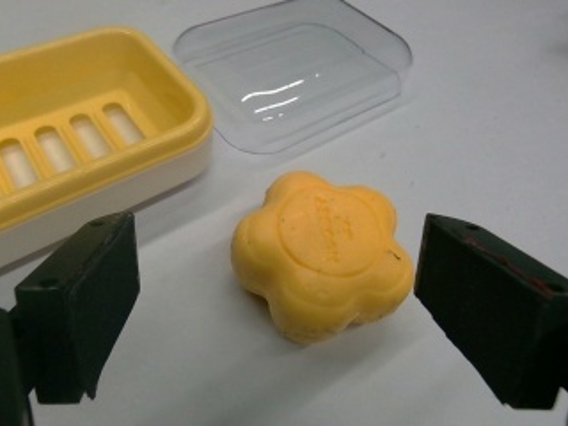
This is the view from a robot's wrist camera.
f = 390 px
The true width of the soap is 61 mm.
The depth of the soap is 128 mm.
